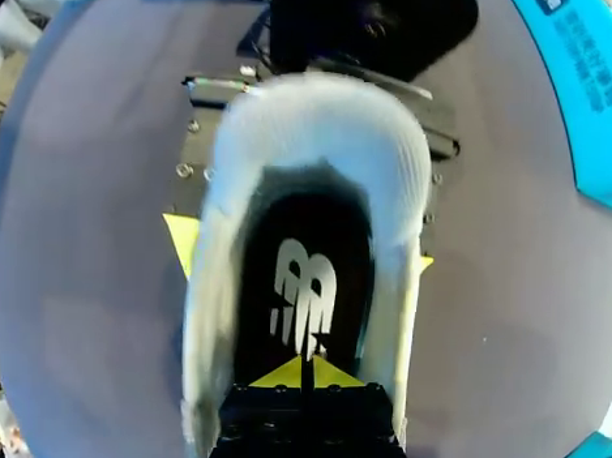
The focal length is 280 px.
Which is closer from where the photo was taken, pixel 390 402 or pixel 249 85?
pixel 390 402

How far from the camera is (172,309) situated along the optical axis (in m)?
0.15

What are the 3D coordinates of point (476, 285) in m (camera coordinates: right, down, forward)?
(0.121, 0.037, 0.164)

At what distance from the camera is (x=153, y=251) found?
0.15 metres

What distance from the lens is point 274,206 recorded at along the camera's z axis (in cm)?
11.6

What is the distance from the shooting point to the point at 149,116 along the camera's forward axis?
0.515 ft

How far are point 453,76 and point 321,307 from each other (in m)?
0.21

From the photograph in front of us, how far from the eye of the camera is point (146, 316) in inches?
5.79

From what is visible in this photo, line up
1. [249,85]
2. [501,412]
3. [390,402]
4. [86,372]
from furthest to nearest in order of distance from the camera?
[501,412] → [86,372] → [249,85] → [390,402]

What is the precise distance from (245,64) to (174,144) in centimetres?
7.4

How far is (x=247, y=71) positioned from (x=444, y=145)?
9.8 centimetres

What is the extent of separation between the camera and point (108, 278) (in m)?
0.15

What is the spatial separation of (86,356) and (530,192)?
379 millimetres

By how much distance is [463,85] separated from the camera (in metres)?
0.18

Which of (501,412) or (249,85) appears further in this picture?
(501,412)

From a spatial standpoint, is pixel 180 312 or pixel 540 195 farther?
pixel 540 195

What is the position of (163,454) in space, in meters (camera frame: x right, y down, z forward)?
(-0.113, 0.171, 0.137)

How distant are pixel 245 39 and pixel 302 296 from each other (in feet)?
0.60

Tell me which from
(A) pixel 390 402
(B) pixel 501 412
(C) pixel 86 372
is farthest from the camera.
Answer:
(B) pixel 501 412

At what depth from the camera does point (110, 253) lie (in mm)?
148

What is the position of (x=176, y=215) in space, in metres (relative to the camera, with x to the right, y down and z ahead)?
(-0.051, -0.006, 0.101)

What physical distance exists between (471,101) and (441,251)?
0.13m

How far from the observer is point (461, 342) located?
0.16 metres
